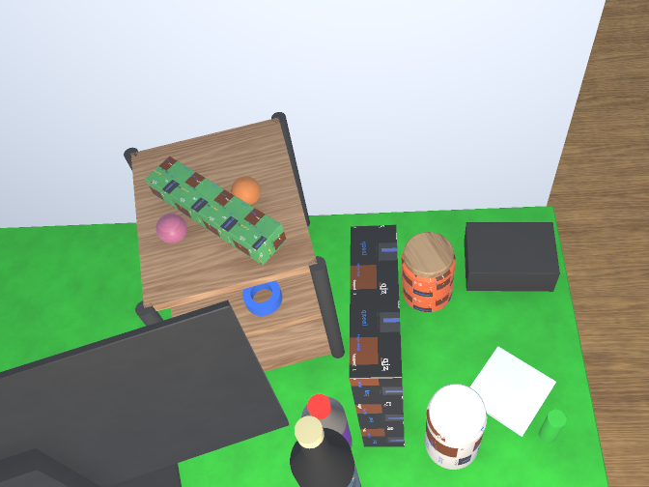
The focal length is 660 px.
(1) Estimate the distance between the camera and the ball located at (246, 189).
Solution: 865 millimetres
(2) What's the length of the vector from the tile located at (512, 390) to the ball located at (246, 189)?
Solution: 501 millimetres
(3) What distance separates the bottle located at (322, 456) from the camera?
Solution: 733 millimetres
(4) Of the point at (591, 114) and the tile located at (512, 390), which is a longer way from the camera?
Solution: The point at (591, 114)
